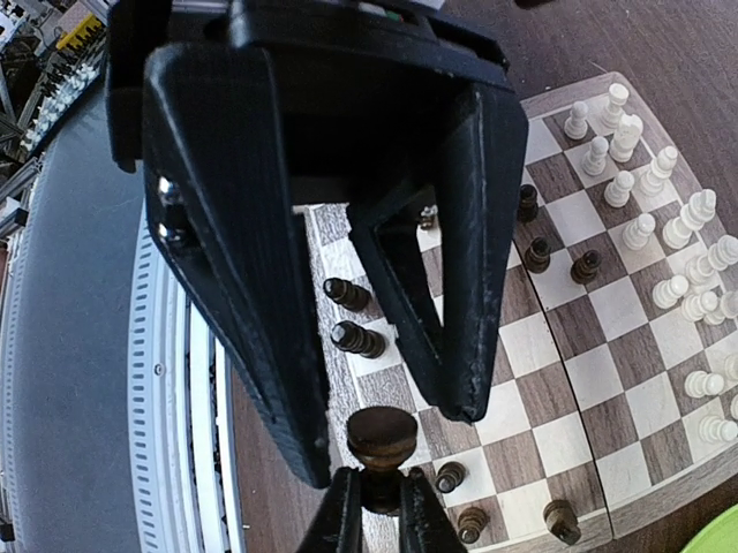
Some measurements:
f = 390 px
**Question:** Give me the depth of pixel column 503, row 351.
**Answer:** ~21.1 cm.

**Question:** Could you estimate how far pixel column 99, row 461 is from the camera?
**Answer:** ~30.8 cm.

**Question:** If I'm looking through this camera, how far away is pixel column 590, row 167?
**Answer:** ~21.6 cm.

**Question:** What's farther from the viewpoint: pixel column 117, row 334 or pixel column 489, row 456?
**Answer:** Pixel column 117, row 334.

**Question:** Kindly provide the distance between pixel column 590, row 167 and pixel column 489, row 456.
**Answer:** ~18.5 cm.

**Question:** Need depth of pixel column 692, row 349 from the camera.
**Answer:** ~17.4 cm.

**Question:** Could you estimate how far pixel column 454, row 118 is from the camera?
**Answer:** ~8.2 cm.

